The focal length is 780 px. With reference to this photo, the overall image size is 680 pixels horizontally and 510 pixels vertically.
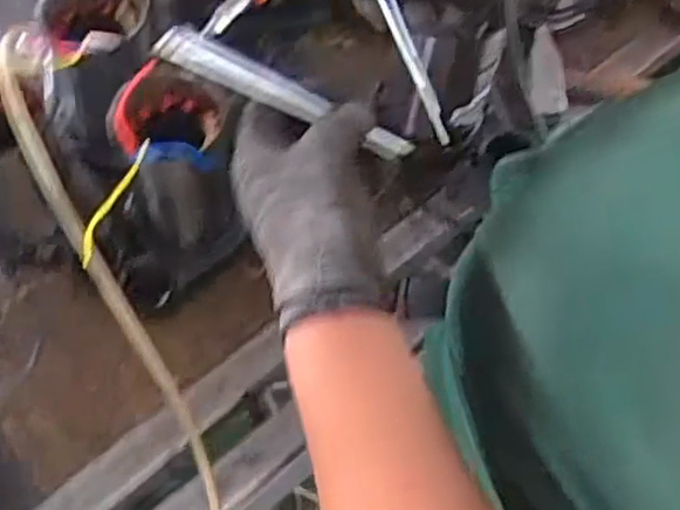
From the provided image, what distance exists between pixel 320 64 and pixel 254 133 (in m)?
0.45

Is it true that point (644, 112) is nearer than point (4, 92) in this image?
Yes

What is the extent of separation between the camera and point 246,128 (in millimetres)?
453

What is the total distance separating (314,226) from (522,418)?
0.15 meters

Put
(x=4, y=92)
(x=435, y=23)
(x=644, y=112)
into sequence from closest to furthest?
(x=644, y=112) < (x=435, y=23) < (x=4, y=92)

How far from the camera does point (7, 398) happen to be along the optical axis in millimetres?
646

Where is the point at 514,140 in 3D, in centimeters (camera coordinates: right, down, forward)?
(16.5, -11.0, 78.3)

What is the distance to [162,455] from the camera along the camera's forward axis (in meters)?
0.65

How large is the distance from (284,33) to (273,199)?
1.633 ft

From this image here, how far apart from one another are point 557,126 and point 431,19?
0.39 m

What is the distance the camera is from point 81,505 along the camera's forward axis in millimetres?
622

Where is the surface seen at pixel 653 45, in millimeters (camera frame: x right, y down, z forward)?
(331, -225, 884)

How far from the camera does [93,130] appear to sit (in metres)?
0.79

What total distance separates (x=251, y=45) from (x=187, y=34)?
0.39 metres

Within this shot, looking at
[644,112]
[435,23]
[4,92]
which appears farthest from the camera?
[4,92]

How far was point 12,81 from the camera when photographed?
1.975 feet

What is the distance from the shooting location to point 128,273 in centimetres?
70.0

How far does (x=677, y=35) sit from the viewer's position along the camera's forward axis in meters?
0.88

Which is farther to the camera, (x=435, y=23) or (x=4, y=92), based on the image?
(x=4, y=92)

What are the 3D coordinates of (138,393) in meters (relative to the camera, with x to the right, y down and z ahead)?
(-0.183, 0.125, 0.687)

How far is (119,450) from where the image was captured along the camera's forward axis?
0.64 meters

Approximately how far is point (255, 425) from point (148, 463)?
9.9 cm
